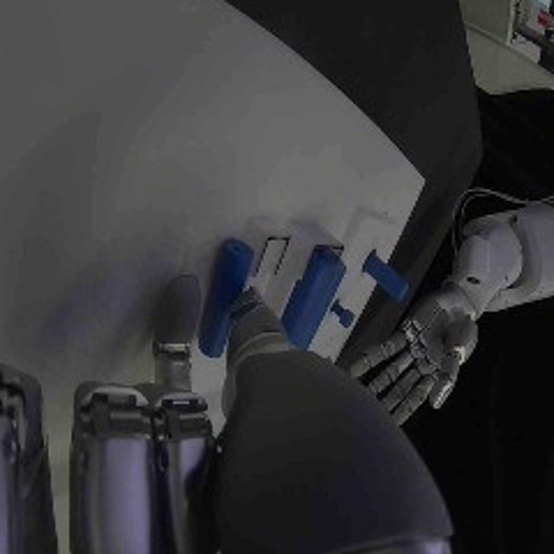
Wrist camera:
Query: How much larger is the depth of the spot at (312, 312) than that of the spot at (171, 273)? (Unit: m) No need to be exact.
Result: 0.06m.
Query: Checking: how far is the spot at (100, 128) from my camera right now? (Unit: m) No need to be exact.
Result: 0.08m.
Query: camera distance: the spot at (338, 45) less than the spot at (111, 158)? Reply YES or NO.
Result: NO.
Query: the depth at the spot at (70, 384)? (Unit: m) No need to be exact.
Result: 0.11m.
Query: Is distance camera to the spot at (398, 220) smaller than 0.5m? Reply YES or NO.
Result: YES.
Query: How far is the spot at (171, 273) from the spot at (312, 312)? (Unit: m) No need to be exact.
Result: 0.09m.
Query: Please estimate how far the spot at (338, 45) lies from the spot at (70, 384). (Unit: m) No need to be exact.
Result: 0.18m.
